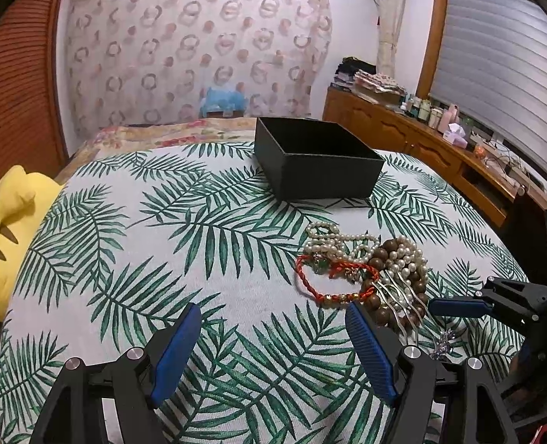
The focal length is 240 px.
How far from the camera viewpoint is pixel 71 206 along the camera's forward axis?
0.698 ft

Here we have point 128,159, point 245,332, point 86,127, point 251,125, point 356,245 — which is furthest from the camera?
point 86,127

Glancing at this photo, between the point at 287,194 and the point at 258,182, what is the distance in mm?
47

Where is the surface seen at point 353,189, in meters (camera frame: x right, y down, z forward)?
(0.096, -0.041, 0.273)

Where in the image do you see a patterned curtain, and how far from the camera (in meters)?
(197, 54), 1.534 meters

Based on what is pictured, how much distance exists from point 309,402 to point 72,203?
32.3 cm

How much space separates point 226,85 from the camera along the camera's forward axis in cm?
179.8

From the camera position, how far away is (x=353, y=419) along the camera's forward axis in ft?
0.33

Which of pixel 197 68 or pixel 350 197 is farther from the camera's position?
pixel 197 68

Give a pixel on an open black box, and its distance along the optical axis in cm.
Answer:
[321,162], 23.6 cm

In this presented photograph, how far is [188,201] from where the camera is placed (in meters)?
0.24

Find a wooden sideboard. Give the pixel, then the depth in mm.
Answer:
(421, 143), 1212 mm

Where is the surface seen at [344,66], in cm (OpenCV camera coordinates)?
(65.9, -148.7, 181.4)

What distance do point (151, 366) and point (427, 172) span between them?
0.54m

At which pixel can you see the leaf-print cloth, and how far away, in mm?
(197, 259), 184 mm

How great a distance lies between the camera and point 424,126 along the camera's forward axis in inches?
51.01

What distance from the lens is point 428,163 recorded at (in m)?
1.19

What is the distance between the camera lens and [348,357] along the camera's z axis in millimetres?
136

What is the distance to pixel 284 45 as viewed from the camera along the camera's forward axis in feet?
5.44

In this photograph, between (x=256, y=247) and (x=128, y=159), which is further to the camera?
(x=128, y=159)

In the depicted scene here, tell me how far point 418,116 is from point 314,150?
1.70 metres

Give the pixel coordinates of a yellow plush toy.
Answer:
(7, 239)
